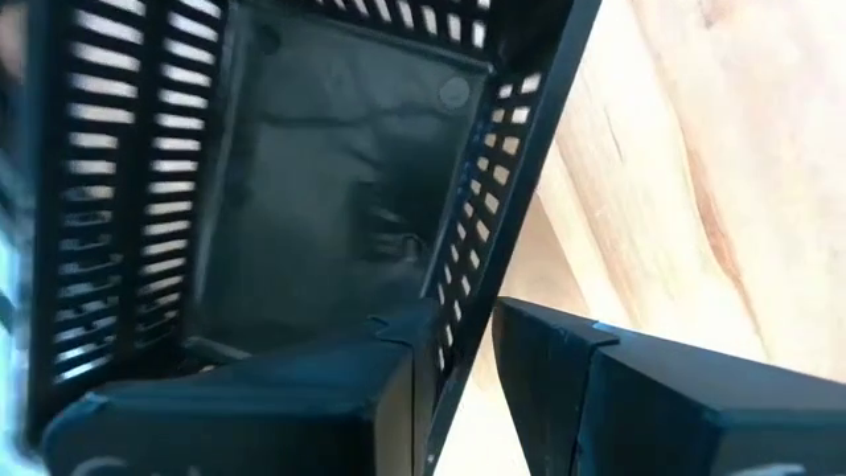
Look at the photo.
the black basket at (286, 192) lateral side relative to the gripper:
Left.
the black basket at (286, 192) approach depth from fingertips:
6.6 centimetres.
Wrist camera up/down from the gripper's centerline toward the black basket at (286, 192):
Up.
